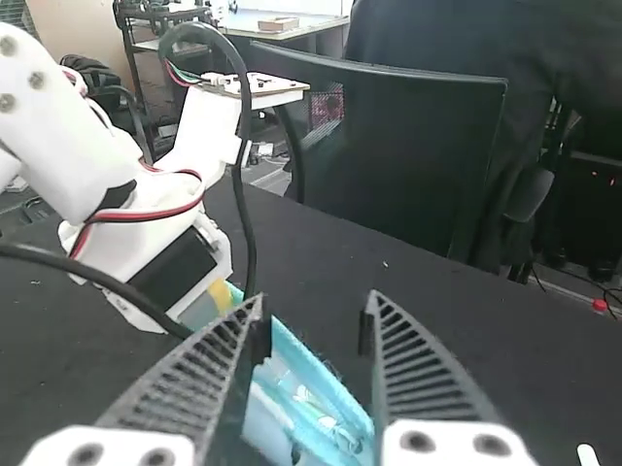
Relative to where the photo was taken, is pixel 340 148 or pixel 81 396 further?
pixel 340 148

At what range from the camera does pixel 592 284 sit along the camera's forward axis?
1261 millimetres

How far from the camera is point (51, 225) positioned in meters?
0.608

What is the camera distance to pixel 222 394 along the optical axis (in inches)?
3.50

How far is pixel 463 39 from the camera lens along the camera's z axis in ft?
2.049

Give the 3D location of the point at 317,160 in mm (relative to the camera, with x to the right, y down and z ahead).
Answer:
(20, -120, 772)

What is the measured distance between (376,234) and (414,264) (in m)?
0.068

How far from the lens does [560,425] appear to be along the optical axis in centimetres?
33.9

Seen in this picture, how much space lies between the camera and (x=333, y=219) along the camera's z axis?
0.575 meters

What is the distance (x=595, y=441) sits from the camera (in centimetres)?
32.6

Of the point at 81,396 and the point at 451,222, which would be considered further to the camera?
the point at 451,222

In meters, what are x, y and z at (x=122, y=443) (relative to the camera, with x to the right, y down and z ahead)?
(-0.030, 0.035, 0.073)

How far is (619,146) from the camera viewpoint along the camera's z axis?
112.8 centimetres

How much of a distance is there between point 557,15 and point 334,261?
0.432m

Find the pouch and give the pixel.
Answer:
(311, 383)

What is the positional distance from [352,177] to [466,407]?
67.6 centimetres

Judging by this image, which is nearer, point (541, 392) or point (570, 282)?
point (541, 392)

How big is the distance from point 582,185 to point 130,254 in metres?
1.288
